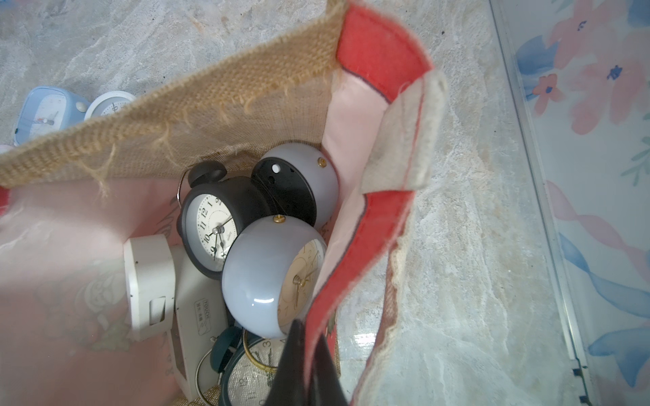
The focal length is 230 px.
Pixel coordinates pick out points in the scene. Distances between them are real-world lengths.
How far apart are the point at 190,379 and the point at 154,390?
0.044 meters

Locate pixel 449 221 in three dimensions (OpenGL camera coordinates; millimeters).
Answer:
(180, -23, -301)

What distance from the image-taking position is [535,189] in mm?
309

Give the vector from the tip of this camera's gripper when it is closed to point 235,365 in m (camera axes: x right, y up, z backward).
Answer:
(-0.071, -0.085, -0.107)

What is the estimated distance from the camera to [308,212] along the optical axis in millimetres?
207

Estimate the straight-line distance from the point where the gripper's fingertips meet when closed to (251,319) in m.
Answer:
0.083

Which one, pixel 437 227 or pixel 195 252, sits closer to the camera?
pixel 195 252

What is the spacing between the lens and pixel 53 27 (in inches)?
14.68

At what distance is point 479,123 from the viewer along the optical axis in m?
0.312

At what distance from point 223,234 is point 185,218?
0.156ft

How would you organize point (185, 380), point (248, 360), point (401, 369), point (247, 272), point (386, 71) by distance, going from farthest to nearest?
1. point (401, 369)
2. point (185, 380)
3. point (248, 360)
4. point (247, 272)
5. point (386, 71)

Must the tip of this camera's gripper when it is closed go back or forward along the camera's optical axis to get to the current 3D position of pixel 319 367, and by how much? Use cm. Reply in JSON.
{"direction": "back", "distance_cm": 2.7}

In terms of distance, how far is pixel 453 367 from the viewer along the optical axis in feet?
0.935

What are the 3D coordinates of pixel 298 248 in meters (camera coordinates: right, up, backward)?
(-0.011, -0.031, -0.170)

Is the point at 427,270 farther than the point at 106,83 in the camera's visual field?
No

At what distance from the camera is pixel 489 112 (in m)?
0.312

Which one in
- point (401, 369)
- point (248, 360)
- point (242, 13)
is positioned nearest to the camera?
point (248, 360)

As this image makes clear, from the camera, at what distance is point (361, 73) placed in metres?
0.090

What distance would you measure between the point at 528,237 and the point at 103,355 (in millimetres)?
479

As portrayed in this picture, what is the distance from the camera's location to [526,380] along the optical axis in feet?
0.915

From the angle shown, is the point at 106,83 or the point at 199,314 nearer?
the point at 199,314

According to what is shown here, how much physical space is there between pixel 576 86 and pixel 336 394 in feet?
1.348

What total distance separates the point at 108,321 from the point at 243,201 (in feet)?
0.515

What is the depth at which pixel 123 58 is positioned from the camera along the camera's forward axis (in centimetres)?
35.9

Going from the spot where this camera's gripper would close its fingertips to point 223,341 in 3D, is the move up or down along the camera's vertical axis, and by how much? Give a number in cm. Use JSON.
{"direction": "down", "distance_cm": 7.1}

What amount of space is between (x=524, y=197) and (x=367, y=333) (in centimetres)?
26.6

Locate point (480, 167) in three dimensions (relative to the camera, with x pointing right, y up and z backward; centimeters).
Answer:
(22.4, 4.5, -30.6)
